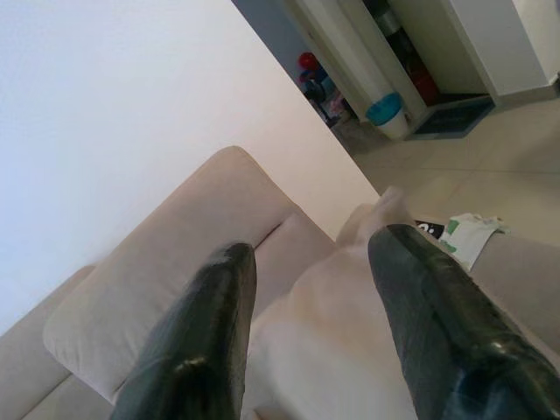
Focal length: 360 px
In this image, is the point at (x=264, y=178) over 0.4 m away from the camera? yes
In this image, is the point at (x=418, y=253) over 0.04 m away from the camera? yes
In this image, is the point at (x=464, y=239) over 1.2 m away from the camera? no
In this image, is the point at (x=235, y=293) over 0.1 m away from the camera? no
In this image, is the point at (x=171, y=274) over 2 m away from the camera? no
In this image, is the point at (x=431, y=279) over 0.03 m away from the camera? yes
